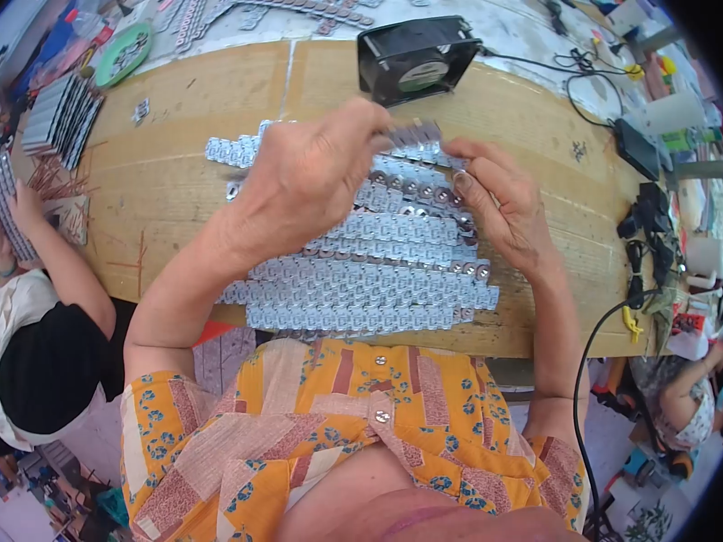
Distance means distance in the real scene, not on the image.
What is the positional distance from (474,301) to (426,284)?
2.62 inches

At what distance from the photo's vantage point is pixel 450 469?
14.5 cm

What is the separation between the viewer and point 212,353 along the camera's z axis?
45.29 inches

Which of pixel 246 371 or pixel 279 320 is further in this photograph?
pixel 279 320

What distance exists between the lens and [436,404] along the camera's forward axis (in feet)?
0.755

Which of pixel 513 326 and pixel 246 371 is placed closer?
pixel 246 371

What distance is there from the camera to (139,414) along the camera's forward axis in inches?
6.42

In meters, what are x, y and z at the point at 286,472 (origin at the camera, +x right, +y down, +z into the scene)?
(-0.046, 0.133, 0.143)

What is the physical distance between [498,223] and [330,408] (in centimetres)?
21.5

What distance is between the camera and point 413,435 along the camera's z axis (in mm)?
198

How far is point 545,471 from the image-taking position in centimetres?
15.9

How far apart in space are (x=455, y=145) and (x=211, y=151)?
28.5cm

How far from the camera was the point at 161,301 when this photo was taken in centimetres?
20.8

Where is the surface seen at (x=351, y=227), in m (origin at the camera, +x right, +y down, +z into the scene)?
(-0.010, -0.046, 0.290)

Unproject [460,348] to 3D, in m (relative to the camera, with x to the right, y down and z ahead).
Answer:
(0.130, 0.098, 0.337)

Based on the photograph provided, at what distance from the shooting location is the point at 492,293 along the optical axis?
30.7 cm

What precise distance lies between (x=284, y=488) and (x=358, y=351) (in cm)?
19.1

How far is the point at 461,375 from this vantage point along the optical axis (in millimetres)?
275

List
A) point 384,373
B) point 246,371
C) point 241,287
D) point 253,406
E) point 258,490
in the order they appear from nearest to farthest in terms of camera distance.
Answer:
point 258,490 → point 253,406 → point 246,371 → point 384,373 → point 241,287

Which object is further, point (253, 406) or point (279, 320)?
point (279, 320)

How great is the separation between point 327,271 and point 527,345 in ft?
0.980

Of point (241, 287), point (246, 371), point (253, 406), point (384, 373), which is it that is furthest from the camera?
point (241, 287)

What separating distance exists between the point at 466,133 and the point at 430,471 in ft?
1.143
